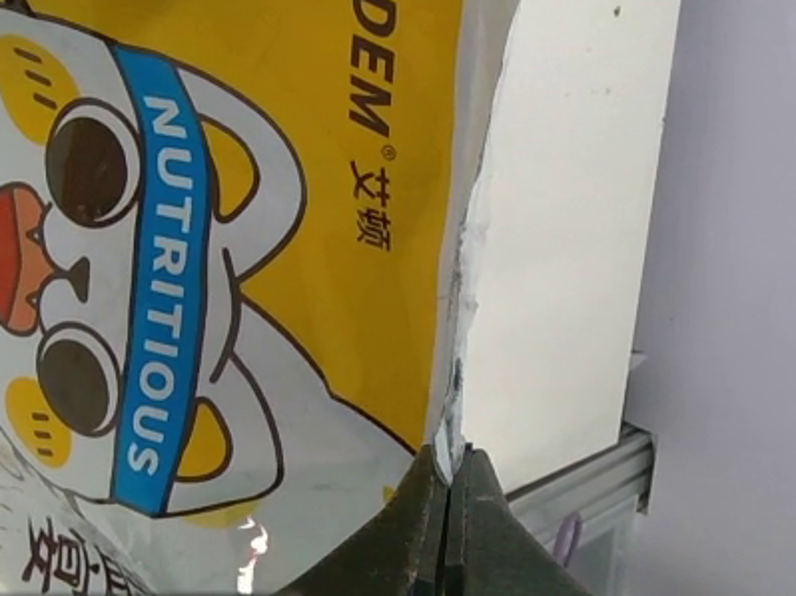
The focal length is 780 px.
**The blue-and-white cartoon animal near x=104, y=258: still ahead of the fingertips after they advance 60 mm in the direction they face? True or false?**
false

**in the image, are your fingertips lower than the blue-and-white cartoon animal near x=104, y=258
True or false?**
true

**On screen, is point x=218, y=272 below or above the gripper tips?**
above

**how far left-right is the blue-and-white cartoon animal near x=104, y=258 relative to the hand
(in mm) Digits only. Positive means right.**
-78

